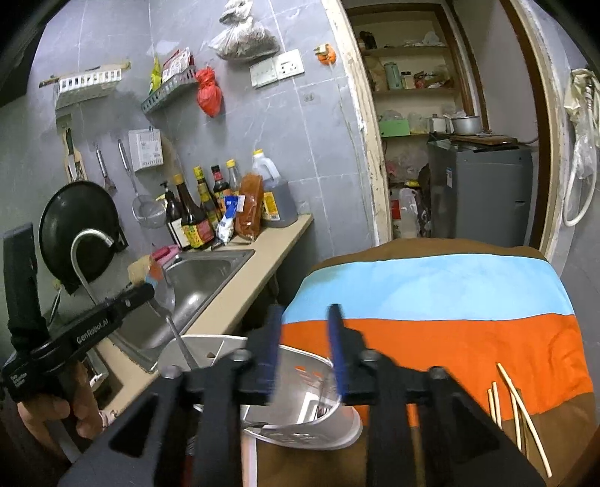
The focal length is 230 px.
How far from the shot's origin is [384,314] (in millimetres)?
311

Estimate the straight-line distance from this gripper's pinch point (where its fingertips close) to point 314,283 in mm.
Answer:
302

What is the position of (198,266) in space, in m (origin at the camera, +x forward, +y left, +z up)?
(0.701, 0.340, -0.045)

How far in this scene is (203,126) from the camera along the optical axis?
71.4 cm

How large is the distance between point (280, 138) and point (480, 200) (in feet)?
3.032

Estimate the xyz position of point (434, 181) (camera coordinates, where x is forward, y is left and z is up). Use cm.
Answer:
(121.6, -81.9, 44.0)

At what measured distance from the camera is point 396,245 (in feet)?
1.519

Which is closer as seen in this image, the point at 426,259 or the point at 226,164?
the point at 426,259

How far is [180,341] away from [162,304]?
4.2 cm

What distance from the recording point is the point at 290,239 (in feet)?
2.084

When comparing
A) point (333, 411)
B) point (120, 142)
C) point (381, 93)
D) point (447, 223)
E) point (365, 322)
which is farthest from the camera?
point (381, 93)

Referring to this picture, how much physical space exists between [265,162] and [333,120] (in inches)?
9.41

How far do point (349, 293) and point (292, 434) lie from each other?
26.2 centimetres

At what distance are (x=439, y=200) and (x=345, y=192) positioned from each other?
33.44 inches

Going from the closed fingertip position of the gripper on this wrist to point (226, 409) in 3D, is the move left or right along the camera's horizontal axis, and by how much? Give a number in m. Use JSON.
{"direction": "left", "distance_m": 0.023}

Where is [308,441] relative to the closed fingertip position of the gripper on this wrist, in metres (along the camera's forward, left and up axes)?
(0.022, -0.004, -0.128)

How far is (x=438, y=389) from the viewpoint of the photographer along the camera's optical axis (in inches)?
2.22

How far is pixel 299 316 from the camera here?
0.361m

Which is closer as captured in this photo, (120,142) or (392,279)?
(392,279)

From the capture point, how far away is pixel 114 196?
0.577 metres

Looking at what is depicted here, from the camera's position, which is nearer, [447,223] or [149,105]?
[149,105]

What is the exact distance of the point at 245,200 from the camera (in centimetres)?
67.5

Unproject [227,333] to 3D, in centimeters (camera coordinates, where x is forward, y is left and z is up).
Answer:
(38.1, 13.4, -14.6)

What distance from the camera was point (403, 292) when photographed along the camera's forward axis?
33.6cm

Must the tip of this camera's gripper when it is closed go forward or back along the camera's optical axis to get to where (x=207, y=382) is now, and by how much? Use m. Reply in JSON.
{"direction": "back", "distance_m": 0.066}

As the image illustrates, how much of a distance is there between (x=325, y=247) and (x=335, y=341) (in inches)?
29.12

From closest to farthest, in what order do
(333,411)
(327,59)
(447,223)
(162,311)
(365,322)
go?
(333,411) < (162,311) < (365,322) < (327,59) < (447,223)
